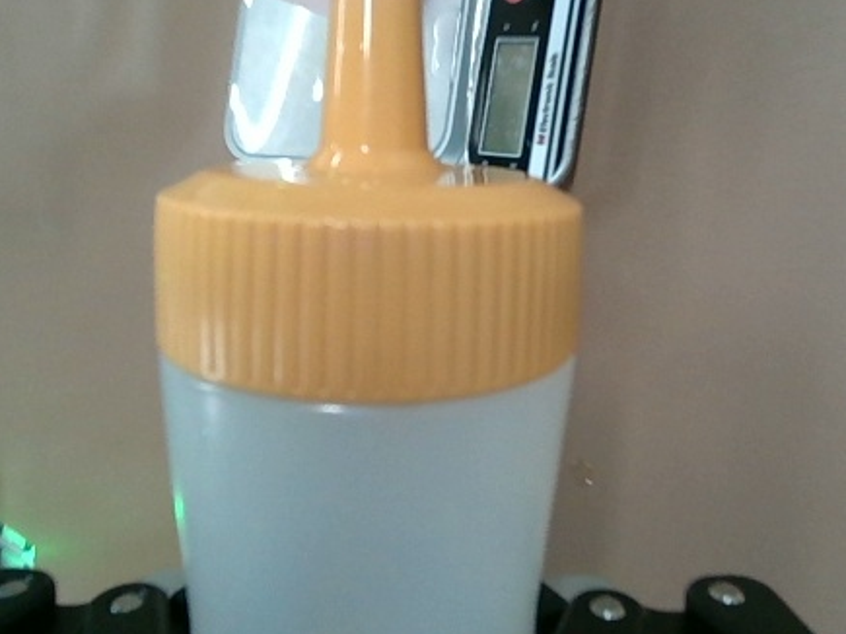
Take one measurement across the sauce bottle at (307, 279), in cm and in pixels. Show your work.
Real size ≈ 4.8 cm
Edges: (156, 279), (580, 279)
Size in pixels = 580 - 156 = 424 px
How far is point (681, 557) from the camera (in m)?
0.314
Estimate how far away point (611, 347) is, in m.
0.336
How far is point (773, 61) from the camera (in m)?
0.309
